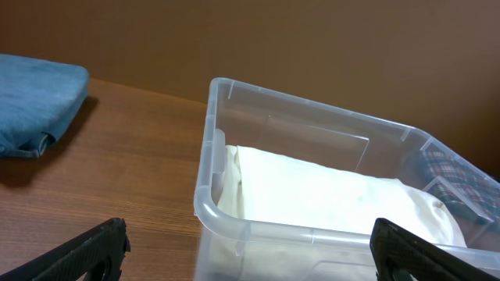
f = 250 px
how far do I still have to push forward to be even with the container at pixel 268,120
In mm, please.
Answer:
307
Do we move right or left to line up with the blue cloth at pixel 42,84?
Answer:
left
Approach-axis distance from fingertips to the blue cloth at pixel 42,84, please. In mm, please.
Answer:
308
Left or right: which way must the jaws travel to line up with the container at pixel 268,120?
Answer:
right
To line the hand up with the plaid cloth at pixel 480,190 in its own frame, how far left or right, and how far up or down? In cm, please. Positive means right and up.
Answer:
[31.2, -13.9]
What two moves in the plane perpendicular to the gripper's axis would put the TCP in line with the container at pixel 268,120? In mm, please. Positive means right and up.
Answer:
[26, -77]
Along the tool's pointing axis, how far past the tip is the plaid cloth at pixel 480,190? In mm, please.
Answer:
208
